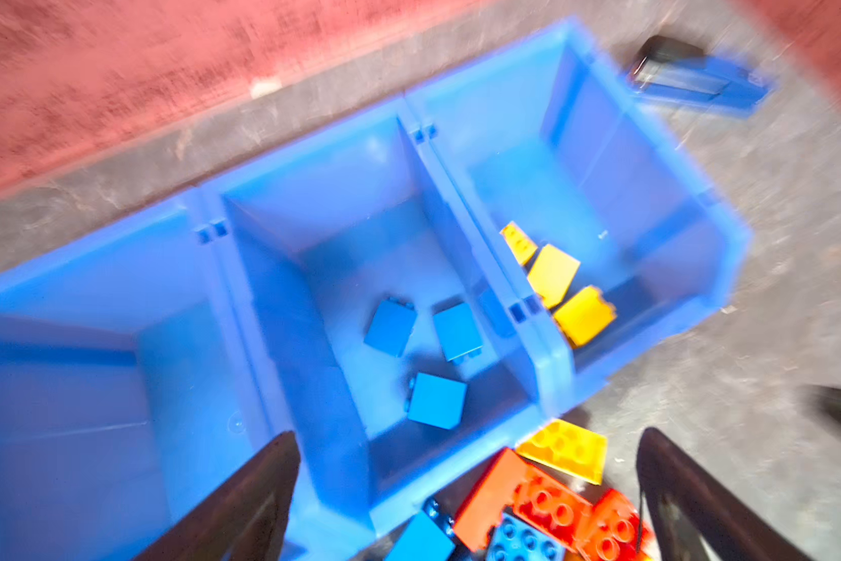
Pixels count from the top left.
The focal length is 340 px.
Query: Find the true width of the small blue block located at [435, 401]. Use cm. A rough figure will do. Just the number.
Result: 4
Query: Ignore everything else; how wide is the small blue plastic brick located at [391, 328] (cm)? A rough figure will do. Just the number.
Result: 4
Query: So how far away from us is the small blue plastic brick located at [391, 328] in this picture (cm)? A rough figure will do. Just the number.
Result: 29
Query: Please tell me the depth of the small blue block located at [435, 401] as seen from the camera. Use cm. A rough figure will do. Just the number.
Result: 26
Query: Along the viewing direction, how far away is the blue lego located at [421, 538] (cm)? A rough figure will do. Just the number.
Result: 23
